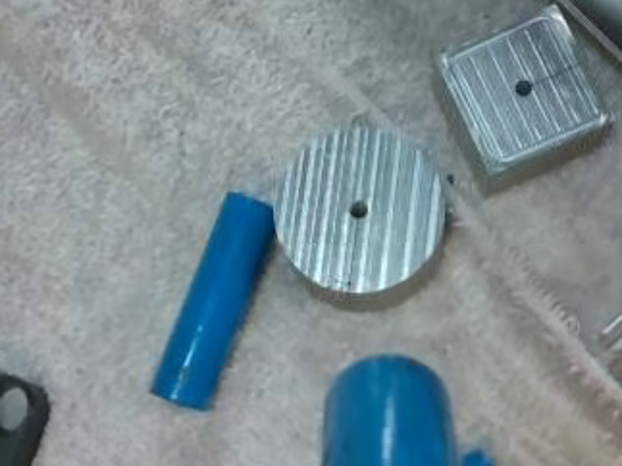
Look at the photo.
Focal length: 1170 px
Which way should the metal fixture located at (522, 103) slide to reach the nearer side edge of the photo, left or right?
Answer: right
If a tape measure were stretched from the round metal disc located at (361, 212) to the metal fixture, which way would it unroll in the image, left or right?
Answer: right
